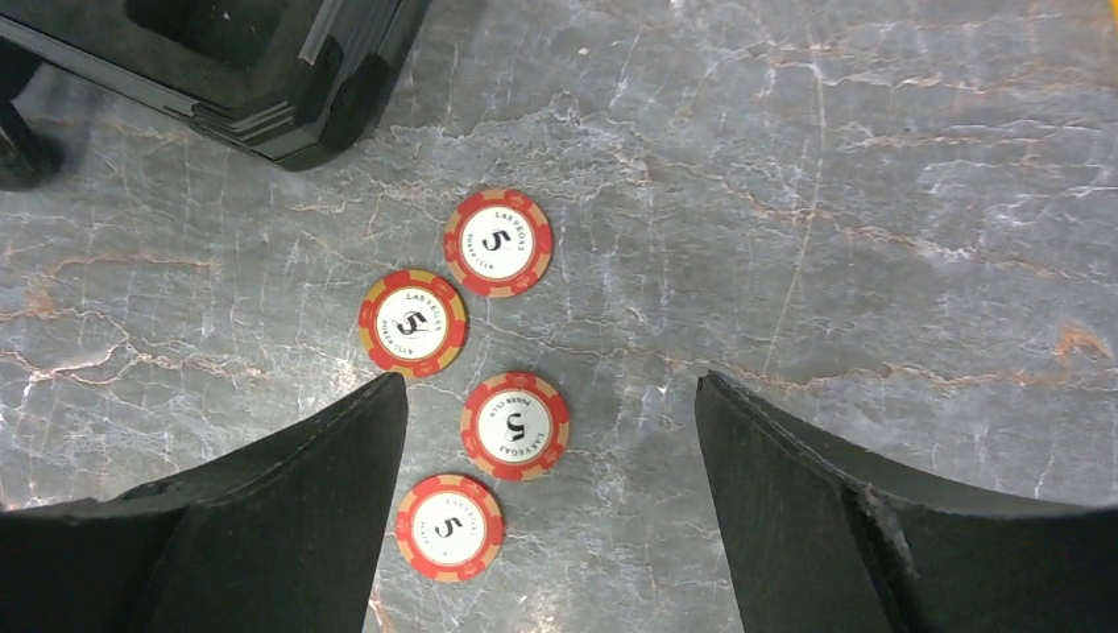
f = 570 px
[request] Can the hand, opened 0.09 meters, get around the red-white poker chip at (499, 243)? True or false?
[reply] true
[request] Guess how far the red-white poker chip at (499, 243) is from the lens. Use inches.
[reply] 8.2
